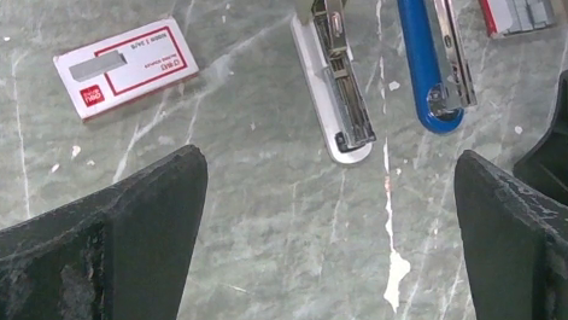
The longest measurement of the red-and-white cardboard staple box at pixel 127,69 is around 68mm.
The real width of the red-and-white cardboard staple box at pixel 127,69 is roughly 37mm.
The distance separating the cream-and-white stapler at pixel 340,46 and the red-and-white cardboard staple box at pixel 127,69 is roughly 125mm.
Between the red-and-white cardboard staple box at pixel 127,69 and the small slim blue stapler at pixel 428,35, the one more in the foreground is the red-and-white cardboard staple box.
